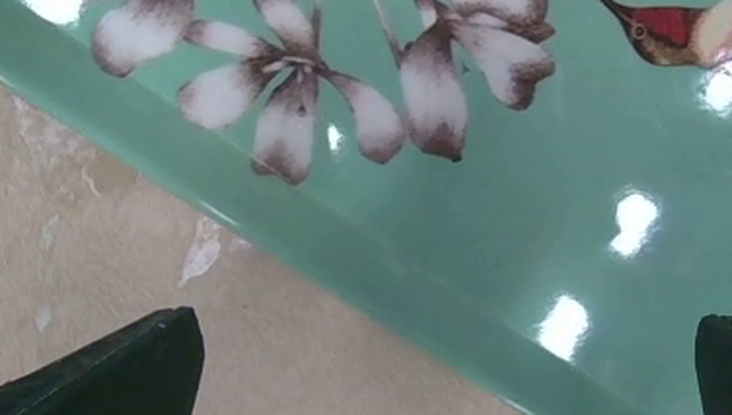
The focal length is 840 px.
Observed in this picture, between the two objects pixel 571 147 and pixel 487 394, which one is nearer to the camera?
pixel 571 147

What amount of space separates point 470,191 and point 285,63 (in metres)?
0.052

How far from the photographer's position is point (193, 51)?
0.194 meters

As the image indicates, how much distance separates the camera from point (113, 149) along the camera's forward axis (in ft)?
0.671

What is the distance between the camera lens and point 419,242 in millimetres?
202

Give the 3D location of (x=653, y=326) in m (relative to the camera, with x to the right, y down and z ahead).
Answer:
(0.073, 0.030, 0.204)

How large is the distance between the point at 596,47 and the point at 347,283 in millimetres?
83

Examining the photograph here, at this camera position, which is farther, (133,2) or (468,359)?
(468,359)

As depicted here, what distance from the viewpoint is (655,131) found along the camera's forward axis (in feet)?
0.620

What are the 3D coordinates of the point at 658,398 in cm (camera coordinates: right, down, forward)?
(7.7, 5.0, 21.0)

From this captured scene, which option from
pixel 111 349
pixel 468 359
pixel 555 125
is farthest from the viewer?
pixel 468 359

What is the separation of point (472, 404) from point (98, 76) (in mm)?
120

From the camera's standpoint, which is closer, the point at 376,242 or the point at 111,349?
the point at 111,349

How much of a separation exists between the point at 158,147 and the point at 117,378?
9.0cm

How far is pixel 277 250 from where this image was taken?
20.9cm

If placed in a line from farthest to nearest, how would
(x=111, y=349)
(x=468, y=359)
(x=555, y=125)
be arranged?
1. (x=468, y=359)
2. (x=555, y=125)
3. (x=111, y=349)

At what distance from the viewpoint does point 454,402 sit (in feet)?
0.713

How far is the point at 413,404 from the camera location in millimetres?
218

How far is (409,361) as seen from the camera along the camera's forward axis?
21.5cm

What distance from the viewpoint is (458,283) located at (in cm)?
20.5

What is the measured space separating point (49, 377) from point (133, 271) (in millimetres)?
100

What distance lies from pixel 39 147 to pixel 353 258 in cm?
7.7

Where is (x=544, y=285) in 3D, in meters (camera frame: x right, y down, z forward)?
(0.044, 0.019, 0.203)
